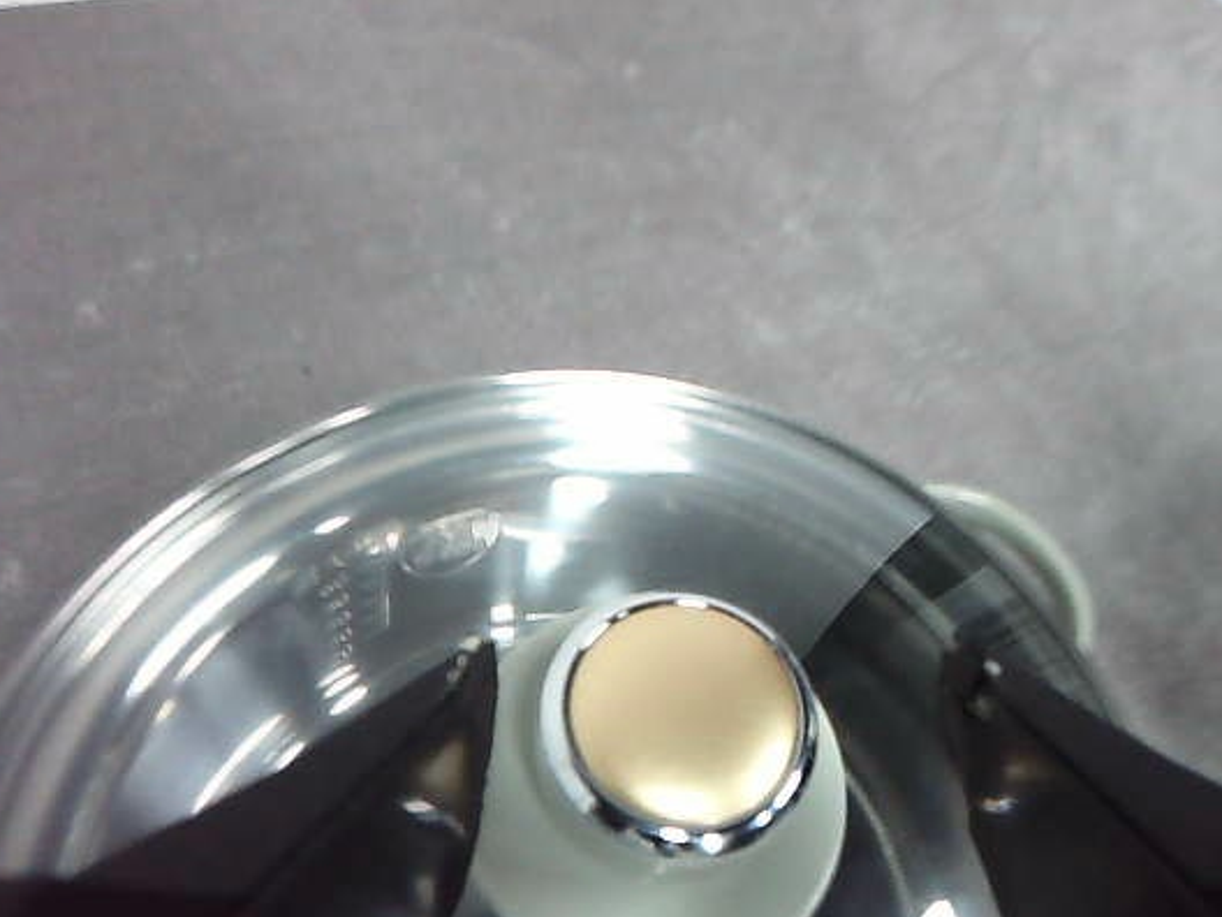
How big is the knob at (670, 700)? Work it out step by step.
Physical span ~ 4.0 cm
Opposite edges: (600, 630), (778, 809)
Span in the image = sqrt((778 - 600)**2 + (809 - 630)**2) = 252 px
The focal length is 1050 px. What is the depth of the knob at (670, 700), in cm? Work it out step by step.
Distance = focal length * physical span / span in the image = 1050 * 4.0 / 252 = 16.7 cm
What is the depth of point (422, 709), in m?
0.108
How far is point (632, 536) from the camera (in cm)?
27.9
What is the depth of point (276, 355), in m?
0.437
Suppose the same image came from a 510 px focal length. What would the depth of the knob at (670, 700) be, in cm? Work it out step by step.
Distance = focal length * physical span / span in the image = 510 * 4.0 / 252 = 8.1 cm
